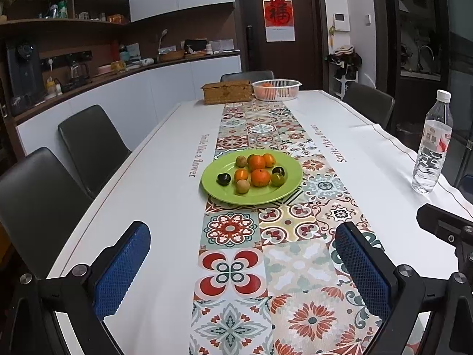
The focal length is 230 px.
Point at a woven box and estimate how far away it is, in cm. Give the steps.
Location: (221, 92)
Opposite edges: (204, 94), (251, 90)
Apparent size = sqrt((251 - 204)**2 + (94 - 90)**2) = 47 px
Actual size ~ 25.0 cm
Depth = focal length * actual size / apparent size = 230 * 25.0 / 47 = 122.3 cm
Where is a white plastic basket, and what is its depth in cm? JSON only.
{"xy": [274, 89], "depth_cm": 107.2}
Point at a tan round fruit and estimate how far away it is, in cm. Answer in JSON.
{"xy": [241, 187], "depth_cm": 44.5}
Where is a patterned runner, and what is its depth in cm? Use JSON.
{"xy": [280, 314], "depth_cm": 22.7}
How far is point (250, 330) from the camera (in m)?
0.211
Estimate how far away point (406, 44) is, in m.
1.968
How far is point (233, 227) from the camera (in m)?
0.378
